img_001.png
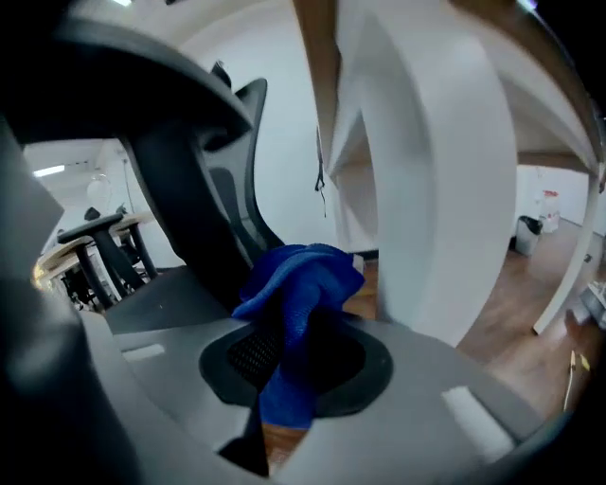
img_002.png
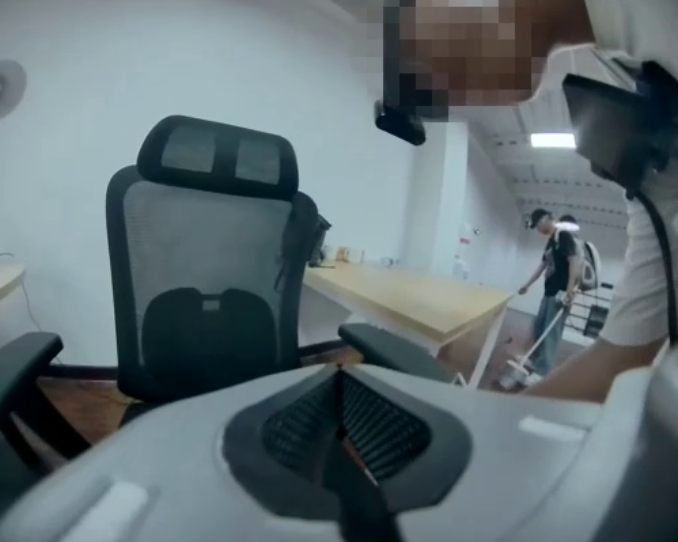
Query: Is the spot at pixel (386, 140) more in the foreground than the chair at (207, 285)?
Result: nope
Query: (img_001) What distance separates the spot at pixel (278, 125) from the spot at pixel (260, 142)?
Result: The distance from the spot at pixel (278, 125) to the spot at pixel (260, 142) is 15.2 centimeters.
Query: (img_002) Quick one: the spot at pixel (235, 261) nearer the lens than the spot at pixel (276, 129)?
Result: yep
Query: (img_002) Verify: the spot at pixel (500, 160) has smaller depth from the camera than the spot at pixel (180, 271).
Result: nope
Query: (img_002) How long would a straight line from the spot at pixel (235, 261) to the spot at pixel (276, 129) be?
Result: The segment joining the spot at pixel (235, 261) and the spot at pixel (276, 129) has a length of 84.1 centimeters.
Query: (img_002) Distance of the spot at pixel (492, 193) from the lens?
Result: From where the picture was taken, the spot at pixel (492, 193) is about 281.6 centimeters away.
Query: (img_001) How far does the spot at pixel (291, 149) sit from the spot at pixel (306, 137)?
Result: The direct distance between the spot at pixel (306, 137) and the spot at pixel (291, 149) works out to 11.2 centimeters.
